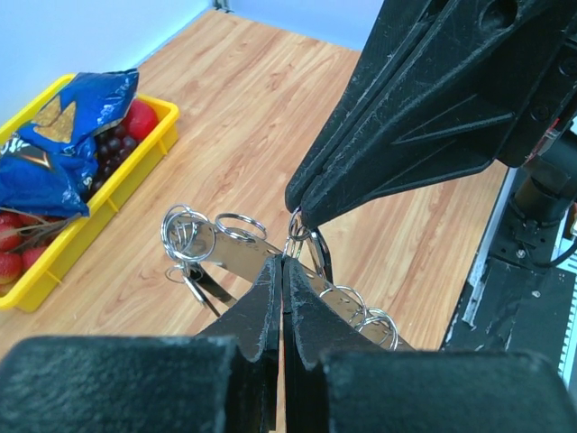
How far back from the lens is the point at (264, 332)?
(a) 4.9 cm
(b) 8.3 cm

(b) 8.3 cm

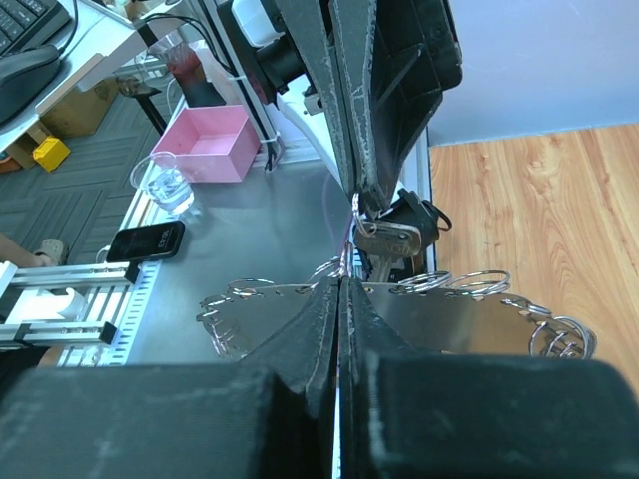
How far back from the lens is the point at (331, 325)?
(a) 10.0 cm
(b) 19.9 cm

(a) 10.0 cm

